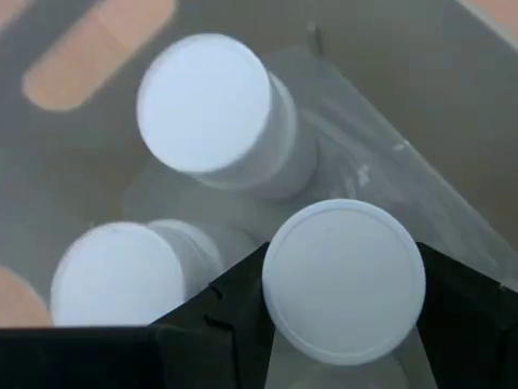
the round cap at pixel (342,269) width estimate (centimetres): 3.6
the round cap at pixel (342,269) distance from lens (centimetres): 7.8
